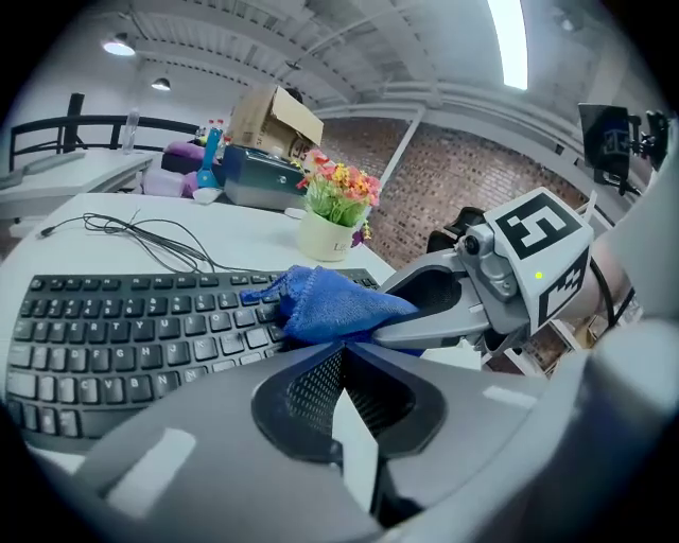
Does the surface at (199, 244) appear closer to the camera than the surface at (262, 133) in this picture?
1. Yes
2. No
Answer: 1
What depth does the camera see the surface at (384, 122) at?
1. 2089 mm
2. 1482 mm
Answer: 1
How much distance separates the camera from the surface at (384, 151)?
1. 2156 mm
2. 3249 mm
3. 950 mm
4. 1431 mm
Answer: 1
Judging from the image, how far is the surface at (199, 244) from the surface at (206, 322)?
1. 133 mm
2. 77 mm
3. 227 mm
Answer: 1
Guess how far the surface at (267, 152) is from the lens.
1. 1124 mm
2. 618 mm
3. 2043 mm
Answer: 2
